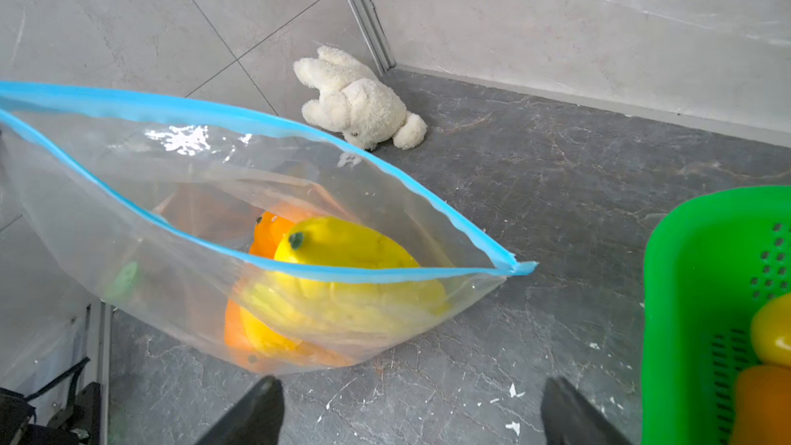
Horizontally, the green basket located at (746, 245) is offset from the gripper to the right.
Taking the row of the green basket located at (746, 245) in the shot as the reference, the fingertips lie below it.
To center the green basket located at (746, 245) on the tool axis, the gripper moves 0.212 m right and 0.030 m down.
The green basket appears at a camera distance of 0.212 m.
